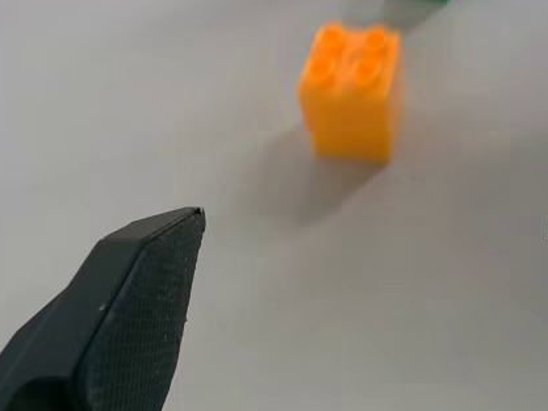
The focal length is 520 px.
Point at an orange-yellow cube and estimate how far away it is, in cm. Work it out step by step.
Pixel: (351, 79)
Endpoints: (346, 156), (353, 30)
Apparent size = √((353 − 346)² + (156 − 30)²) = 126 px
Actual size ≈ 4.9 cm
Depth = focal length × actual size / apparent size = 520 × 4.9 / 126 = 20.2 cm
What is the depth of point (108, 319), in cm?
6.3
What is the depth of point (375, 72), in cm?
18.5
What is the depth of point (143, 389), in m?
0.070
